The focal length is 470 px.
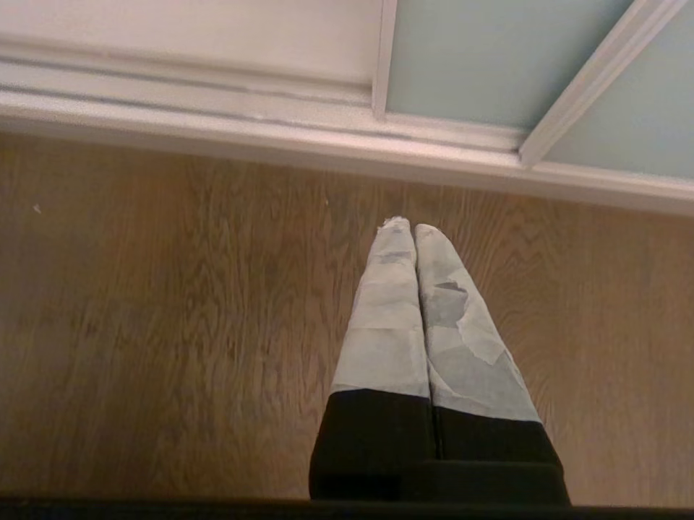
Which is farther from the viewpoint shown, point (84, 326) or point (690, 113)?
point (84, 326)

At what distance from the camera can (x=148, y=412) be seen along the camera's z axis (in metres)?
0.615

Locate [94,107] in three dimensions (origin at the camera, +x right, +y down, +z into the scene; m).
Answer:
(-0.331, -0.200, 0.624)

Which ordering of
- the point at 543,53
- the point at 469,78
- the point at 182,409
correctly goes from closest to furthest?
1. the point at 543,53
2. the point at 469,78
3. the point at 182,409

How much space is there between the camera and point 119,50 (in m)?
0.631

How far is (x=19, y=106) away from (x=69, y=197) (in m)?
0.128

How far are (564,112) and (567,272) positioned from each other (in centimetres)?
25.5

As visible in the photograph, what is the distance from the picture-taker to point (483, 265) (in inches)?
25.41

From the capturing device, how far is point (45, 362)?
2.058 feet

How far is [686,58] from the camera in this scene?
37.8 centimetres

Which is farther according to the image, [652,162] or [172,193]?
[172,193]

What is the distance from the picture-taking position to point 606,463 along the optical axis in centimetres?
59.6

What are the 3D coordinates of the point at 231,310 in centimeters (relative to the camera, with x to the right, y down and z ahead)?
(-15.5, 6.9, 63.9)

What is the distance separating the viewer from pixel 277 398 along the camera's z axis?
616 millimetres

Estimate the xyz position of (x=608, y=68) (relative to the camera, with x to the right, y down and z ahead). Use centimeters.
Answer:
(22.8, -16.7, 39.6)

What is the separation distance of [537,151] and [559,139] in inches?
1.66

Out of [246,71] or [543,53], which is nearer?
[543,53]

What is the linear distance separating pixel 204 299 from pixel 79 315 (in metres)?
0.168

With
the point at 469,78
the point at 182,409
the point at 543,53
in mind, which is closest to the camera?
the point at 543,53

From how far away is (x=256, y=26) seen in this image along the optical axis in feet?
2.078

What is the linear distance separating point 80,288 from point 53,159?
0.195 m

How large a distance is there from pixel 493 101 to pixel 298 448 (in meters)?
0.493

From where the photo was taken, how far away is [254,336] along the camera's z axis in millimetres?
632
